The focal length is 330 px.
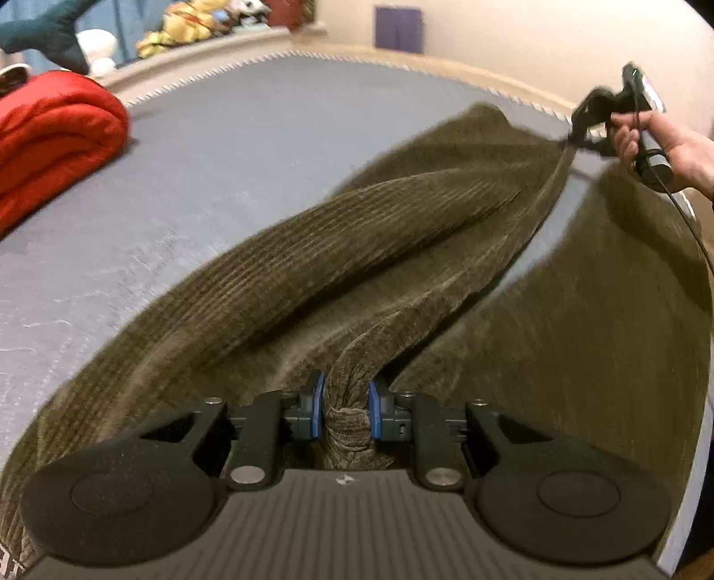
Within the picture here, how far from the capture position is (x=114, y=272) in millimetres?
283

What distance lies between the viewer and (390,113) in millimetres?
523

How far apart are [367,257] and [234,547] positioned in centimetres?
17.7

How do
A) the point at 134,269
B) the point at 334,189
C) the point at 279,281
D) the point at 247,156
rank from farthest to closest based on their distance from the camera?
the point at 247,156 > the point at 334,189 > the point at 134,269 > the point at 279,281

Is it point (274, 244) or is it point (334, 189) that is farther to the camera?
point (334, 189)

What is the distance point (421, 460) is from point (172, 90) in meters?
1.277

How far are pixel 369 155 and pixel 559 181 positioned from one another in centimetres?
25.5

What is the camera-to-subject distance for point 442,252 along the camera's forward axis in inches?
9.07

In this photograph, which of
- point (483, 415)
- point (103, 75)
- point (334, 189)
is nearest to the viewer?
point (483, 415)

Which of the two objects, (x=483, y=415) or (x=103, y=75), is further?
(x=103, y=75)

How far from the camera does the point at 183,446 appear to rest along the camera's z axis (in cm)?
6.5

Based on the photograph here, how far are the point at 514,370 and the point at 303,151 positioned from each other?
1.232 ft

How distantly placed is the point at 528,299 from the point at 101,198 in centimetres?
56.6

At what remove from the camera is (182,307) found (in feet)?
0.511

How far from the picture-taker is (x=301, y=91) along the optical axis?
2.152ft

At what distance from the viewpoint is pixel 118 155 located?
0.518 metres

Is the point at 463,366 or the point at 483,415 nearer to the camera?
the point at 483,415

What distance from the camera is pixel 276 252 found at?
18.3cm

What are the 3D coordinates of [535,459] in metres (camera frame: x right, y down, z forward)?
(0.042, 0.036, 0.060)

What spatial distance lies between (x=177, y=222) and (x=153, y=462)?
33.2cm

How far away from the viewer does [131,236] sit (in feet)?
1.055

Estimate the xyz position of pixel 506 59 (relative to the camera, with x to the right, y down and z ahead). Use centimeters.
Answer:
(59.4, -89.7, 90.7)

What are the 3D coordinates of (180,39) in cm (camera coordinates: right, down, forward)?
(-66.5, -103.4, 89.8)
